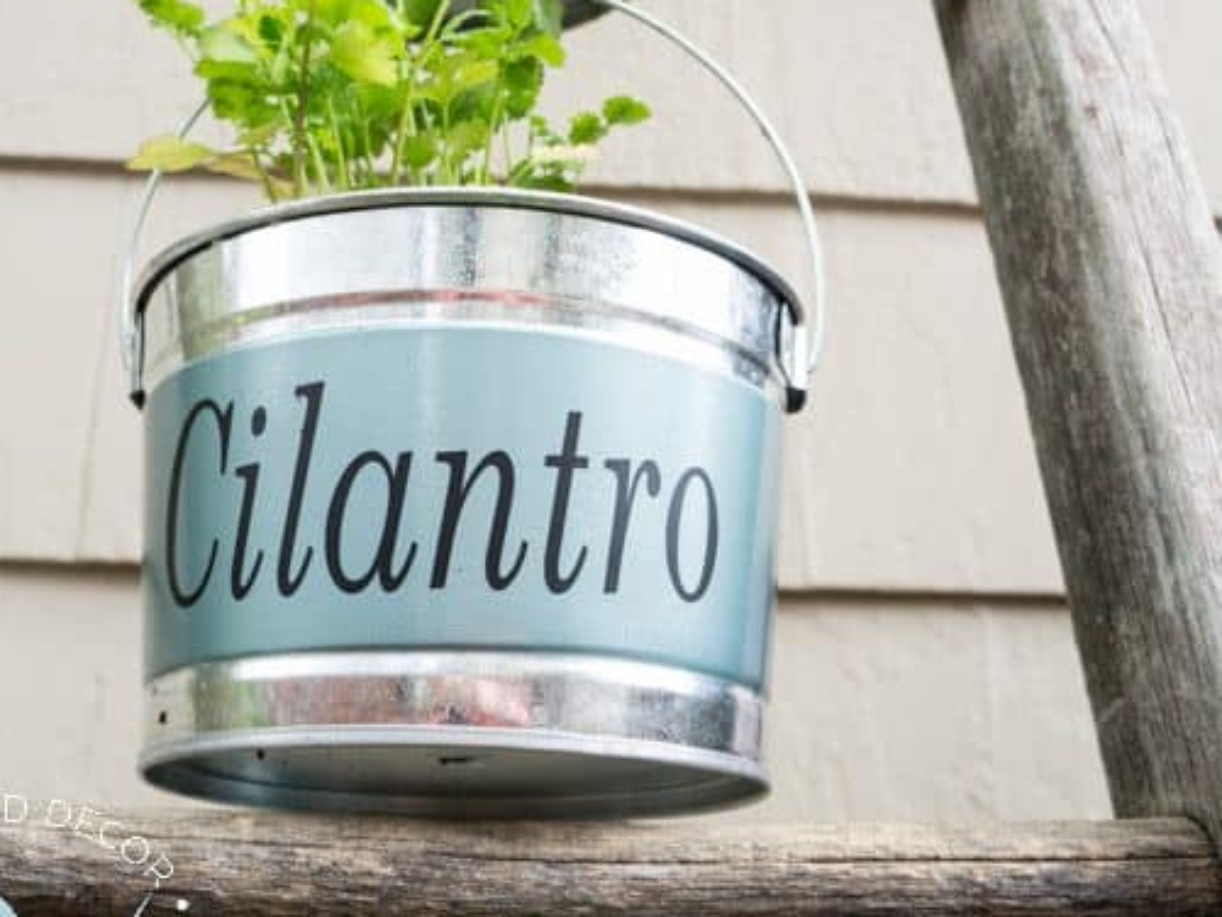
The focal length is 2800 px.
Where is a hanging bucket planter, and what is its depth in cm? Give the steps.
Location: (462, 503)
Edge pixels: (147, 635), (813, 357)
Span in pixels = √((813 - 147)² + (635 - 357)²) = 722 px
True span ≈ 20.4 cm
Depth = focal length × true span / span in pixels = 2800 × 20.4 / 722 = 79.1 cm
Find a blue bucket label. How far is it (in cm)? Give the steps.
Location: (462, 498)
Edge pixels: (150, 493), (774, 508)
Span in pixels = √((774 - 150)² + (508 - 493)²) = 624 px
True span ≈ 17.6 cm
Depth = focal length × true span / span in pixels = 2800 × 17.6 / 624 = 79.0 cm
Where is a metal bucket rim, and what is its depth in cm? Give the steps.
Location: (464, 203)
Edge pixels: (152, 257), (791, 286)
Span in pixels = √((791 - 152)² + (286 - 257)²) = 640 px
True span ≈ 18.5 cm
Depth = focal length × true span / span in pixels = 2800 × 18.5 / 640 = 80.9 cm
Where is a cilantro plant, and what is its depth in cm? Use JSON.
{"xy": [362, 15], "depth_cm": 87.0}
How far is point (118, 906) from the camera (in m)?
0.750
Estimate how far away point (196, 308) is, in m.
0.825
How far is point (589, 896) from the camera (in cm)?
76.5
